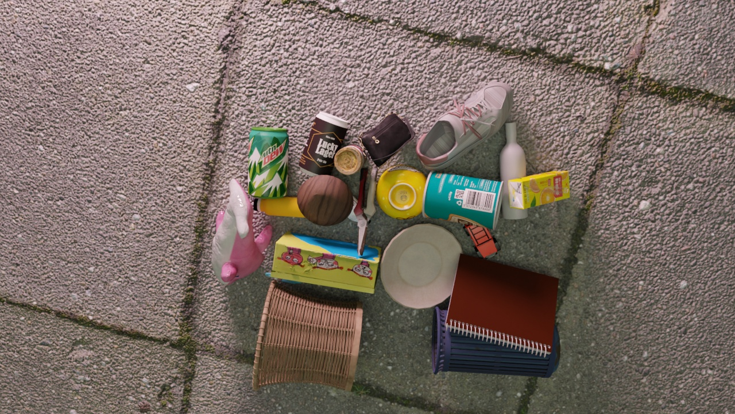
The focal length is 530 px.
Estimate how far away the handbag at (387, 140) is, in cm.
108.3
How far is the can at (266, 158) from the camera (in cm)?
111.4
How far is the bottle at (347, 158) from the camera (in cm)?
108.6
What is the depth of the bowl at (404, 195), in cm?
110.9
